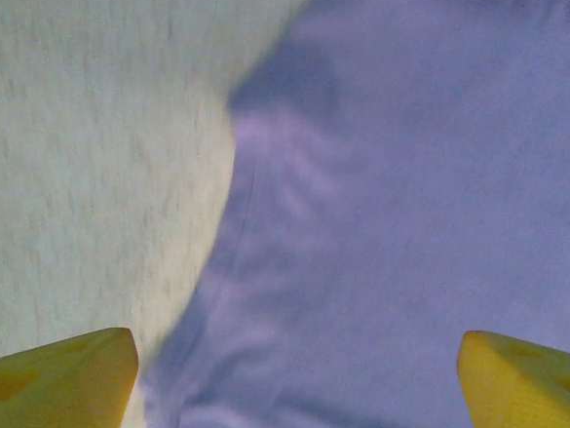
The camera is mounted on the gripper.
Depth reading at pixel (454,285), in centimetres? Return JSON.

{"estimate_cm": 23.4}

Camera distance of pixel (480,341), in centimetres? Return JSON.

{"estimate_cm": 8.3}

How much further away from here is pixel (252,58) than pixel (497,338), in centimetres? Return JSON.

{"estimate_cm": 14.9}

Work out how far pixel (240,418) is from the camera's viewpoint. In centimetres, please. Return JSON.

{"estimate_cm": 23.1}

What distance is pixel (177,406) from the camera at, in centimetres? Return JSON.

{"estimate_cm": 23.0}

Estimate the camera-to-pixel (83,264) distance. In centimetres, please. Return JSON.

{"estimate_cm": 22.9}

